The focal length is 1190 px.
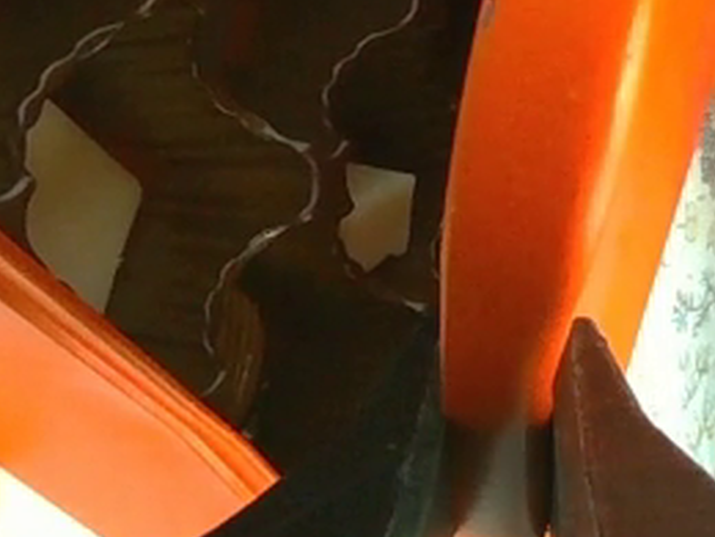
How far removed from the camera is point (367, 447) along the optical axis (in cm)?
10.1

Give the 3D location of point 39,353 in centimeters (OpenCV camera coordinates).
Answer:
(-3.5, 0.9, 13.9)

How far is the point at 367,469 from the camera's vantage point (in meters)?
0.097

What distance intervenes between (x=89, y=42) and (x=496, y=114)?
10.7cm

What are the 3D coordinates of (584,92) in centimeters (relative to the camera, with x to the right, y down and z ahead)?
(1.6, -1.2, 8.2)

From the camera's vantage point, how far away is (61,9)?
0.175 metres

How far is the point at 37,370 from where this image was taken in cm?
14.5

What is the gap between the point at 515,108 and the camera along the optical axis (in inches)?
3.33

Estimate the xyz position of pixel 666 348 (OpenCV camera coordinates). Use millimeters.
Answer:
(115, 29, 428)

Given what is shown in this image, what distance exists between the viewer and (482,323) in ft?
0.316

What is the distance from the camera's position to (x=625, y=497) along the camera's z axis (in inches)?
3.48

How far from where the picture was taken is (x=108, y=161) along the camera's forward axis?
0.189 meters

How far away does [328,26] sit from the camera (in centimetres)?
18.8

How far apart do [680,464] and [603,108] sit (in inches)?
1.26
